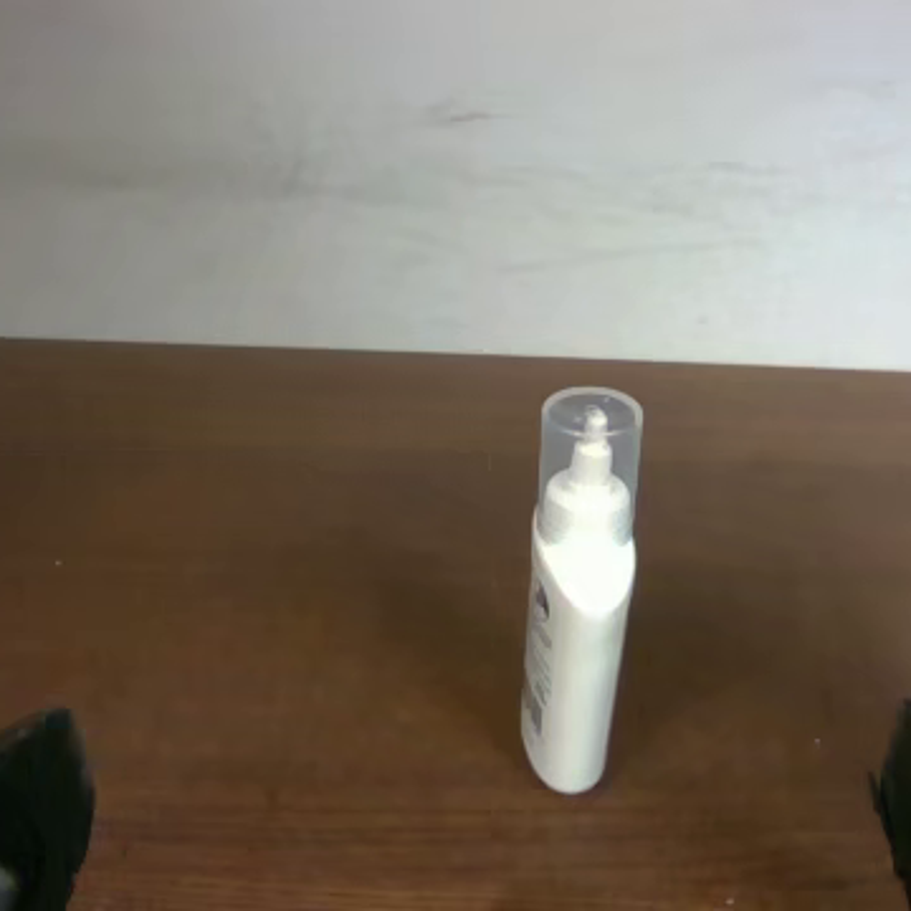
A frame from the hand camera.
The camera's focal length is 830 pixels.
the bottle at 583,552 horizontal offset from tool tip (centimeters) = 2.7 right
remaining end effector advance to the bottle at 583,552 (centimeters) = 13.7
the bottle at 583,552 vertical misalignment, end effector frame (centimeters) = 6.1 down
